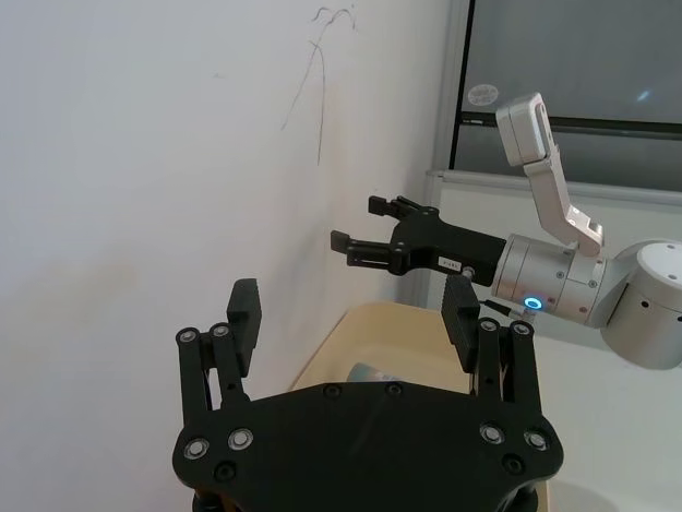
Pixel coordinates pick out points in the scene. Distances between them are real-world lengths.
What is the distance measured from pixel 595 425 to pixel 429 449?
758 millimetres

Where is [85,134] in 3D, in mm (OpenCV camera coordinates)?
(-117, -56, 195)

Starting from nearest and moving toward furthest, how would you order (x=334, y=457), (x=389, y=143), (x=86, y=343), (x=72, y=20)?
(x=334, y=457) < (x=72, y=20) < (x=86, y=343) < (x=389, y=143)

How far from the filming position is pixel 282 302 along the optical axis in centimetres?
42.3

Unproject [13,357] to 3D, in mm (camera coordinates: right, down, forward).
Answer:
(-150, 46, 196)

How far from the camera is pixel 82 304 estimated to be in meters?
0.225

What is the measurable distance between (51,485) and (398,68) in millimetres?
599

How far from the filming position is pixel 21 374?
0.659 feet

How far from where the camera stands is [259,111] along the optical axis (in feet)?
1.041

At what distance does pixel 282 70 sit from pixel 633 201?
63.3cm

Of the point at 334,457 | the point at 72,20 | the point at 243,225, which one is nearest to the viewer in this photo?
the point at 334,457

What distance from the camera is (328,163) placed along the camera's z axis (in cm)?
45.8

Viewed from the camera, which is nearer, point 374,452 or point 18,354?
point 374,452

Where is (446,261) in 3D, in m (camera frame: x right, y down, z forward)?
(0.096, 0.005, 0.389)

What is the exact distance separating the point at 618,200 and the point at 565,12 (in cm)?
43.6

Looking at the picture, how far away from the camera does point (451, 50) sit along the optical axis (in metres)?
0.911

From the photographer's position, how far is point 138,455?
285mm

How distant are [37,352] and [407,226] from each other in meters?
0.304

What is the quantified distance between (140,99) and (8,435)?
0.562ft

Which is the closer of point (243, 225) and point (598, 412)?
point (243, 225)

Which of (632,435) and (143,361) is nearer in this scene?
(143,361)

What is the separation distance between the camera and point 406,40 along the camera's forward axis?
627 millimetres

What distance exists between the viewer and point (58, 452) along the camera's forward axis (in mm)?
226
